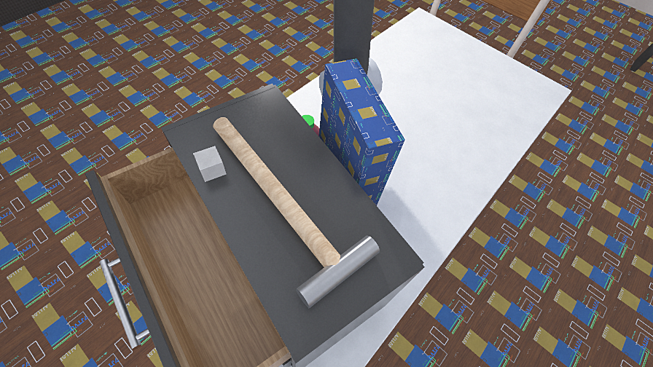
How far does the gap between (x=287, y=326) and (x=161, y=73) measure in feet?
6.391

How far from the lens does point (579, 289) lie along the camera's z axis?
4.769 feet

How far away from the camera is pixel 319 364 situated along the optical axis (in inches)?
22.79

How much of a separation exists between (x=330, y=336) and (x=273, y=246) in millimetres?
128

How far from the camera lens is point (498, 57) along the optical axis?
1.057 metres

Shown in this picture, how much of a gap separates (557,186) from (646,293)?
56.6 centimetres

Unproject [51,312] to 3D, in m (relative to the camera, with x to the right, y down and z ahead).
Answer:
(-1.011, 0.473, 1.254)

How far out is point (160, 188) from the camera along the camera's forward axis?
23.12 inches

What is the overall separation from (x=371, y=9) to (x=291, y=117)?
0.213 metres

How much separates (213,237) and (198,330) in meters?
0.141

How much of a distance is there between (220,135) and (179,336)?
0.274m

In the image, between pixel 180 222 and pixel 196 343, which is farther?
pixel 180 222

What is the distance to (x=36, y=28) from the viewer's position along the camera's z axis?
80.77 inches

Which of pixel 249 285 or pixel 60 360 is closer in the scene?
pixel 249 285

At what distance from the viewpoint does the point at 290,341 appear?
1.248ft

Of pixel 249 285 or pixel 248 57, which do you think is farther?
pixel 248 57

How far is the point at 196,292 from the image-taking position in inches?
19.89

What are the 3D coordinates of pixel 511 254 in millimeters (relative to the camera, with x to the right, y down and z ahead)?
(820, 315, 1515)

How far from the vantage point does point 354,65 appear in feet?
1.738

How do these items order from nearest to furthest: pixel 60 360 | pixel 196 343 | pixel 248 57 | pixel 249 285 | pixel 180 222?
pixel 196 343
pixel 249 285
pixel 180 222
pixel 60 360
pixel 248 57

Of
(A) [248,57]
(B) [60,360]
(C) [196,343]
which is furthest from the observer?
(A) [248,57]

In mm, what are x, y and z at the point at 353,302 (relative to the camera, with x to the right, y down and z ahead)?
(32, 142, 408)

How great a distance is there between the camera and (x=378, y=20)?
236.3cm
